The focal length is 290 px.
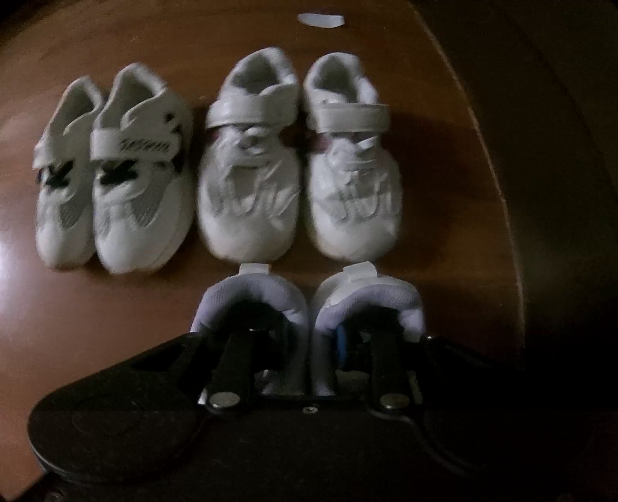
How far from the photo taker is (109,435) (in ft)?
0.132

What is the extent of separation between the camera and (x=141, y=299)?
18.9 centimetres

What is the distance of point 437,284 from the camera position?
0.235m

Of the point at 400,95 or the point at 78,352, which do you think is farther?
the point at 400,95

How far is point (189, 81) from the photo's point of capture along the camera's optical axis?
244 mm

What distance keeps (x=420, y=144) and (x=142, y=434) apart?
0.306 m

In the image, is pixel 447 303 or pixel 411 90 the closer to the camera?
pixel 447 303

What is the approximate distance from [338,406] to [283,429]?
15mm

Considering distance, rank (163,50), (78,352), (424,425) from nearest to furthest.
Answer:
(424,425) → (78,352) → (163,50)

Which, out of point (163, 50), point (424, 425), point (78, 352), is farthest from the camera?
point (163, 50)

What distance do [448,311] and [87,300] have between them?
0.305 m

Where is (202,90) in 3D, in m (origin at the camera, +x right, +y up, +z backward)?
(-0.112, 0.170, -0.243)

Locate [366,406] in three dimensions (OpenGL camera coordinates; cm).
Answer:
(1.2, -3.4, -5.9)

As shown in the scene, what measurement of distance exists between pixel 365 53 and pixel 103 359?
425 mm

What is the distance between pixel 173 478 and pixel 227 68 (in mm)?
336

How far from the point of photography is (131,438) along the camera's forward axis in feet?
0.136

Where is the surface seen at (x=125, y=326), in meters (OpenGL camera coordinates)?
(-0.143, -0.052, -0.183)

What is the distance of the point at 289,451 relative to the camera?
0.152 ft

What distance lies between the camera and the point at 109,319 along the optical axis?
0.594ft

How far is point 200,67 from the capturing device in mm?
250

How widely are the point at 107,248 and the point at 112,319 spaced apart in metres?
0.064

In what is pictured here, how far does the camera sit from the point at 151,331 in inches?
7.31

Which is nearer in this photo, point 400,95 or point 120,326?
point 120,326
